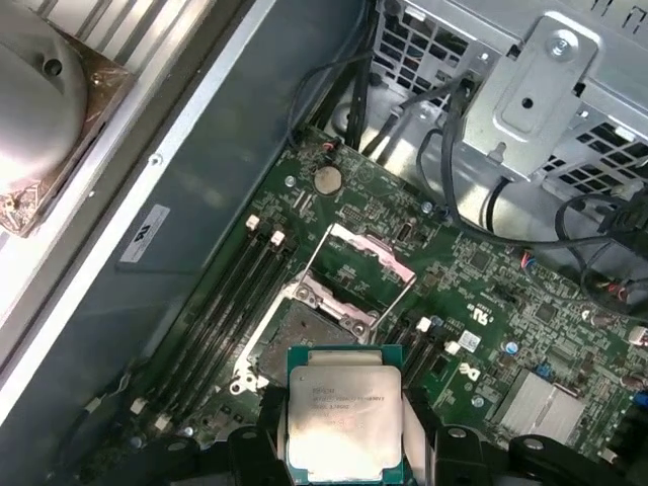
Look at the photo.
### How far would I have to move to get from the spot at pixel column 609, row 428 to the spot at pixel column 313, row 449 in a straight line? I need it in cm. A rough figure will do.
24 cm.

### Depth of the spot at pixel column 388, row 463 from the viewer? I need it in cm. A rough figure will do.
15 cm.

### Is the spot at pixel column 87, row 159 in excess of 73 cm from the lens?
No.

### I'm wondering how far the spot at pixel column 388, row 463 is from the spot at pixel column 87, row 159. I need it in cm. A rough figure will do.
32 cm.

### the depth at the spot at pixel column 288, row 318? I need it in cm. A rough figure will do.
28 cm.

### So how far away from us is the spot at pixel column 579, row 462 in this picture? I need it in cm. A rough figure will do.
10 cm.

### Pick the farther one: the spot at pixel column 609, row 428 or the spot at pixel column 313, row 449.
The spot at pixel column 609, row 428.

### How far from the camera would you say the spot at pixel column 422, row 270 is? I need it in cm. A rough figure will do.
29 cm.

